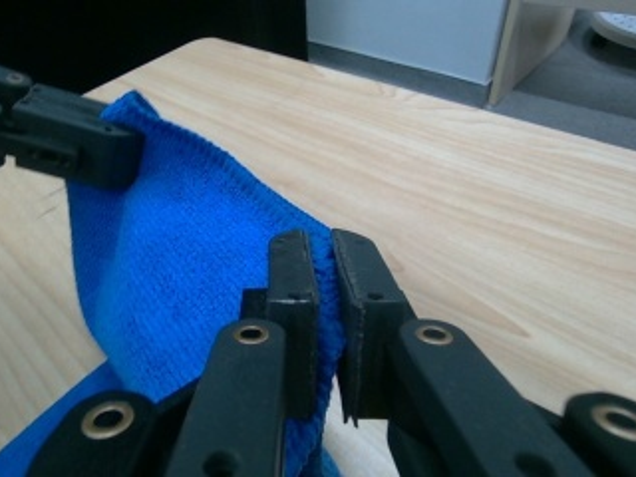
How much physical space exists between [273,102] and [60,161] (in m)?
0.30

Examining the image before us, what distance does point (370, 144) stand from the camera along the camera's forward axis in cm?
35.2

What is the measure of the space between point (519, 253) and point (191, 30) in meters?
1.34

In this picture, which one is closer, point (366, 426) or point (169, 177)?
point (169, 177)

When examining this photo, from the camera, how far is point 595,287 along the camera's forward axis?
244 mm

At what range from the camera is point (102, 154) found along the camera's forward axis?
0.462 feet

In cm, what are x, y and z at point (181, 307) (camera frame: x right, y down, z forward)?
(-3.6, 1.8, 11.2)

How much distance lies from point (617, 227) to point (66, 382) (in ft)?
1.08

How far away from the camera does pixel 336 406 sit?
0.20 m

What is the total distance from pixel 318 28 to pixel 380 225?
1695 millimetres

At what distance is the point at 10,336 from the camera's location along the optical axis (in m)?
0.24

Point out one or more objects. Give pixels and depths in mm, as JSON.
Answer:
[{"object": "cloth", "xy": [169, 247], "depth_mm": 126}]

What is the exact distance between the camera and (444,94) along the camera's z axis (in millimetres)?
1523

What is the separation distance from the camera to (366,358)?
77 millimetres

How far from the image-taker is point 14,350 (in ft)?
0.77

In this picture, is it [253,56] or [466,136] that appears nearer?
[466,136]

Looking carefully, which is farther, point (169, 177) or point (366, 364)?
point (169, 177)

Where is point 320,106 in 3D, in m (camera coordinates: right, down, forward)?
(0.002, -0.122, 0.401)
